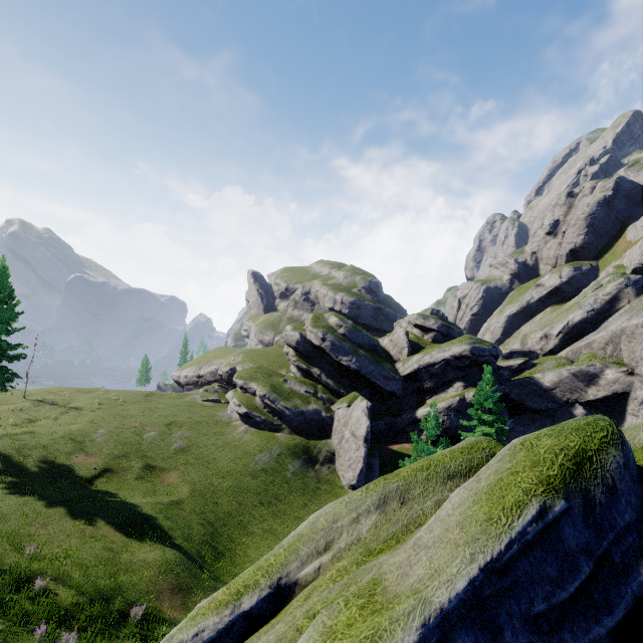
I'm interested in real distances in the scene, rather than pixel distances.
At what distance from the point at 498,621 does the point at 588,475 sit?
1711 mm

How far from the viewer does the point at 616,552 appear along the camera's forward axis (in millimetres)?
3059

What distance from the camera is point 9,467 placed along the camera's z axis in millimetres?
24984

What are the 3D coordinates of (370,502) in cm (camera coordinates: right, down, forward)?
(72, 268, 475)

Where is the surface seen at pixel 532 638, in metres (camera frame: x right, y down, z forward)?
(1.77, 2.66, 2.70)

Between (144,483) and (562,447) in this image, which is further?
(144,483)

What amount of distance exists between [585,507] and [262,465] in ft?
111

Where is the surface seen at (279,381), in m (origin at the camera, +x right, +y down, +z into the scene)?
(-5.69, 8.15, 43.84)

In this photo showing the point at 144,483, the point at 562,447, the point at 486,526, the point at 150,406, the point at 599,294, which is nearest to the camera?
the point at 486,526

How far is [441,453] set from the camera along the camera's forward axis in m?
5.25

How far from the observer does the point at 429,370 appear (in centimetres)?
3919

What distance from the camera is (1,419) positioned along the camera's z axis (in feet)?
112

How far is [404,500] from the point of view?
4.67 m

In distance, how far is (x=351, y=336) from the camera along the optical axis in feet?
144

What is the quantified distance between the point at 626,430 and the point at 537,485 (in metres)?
2.99

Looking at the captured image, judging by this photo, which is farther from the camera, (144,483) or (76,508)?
(144,483)

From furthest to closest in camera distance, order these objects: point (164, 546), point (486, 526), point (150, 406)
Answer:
point (150, 406) > point (164, 546) > point (486, 526)

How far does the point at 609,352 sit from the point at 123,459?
52671mm

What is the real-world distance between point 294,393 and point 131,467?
19.3m

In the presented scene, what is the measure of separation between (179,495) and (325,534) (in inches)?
1111

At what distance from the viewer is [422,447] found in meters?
20.7

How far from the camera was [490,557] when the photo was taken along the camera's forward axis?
2.89m

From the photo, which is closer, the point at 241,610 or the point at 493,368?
the point at 241,610
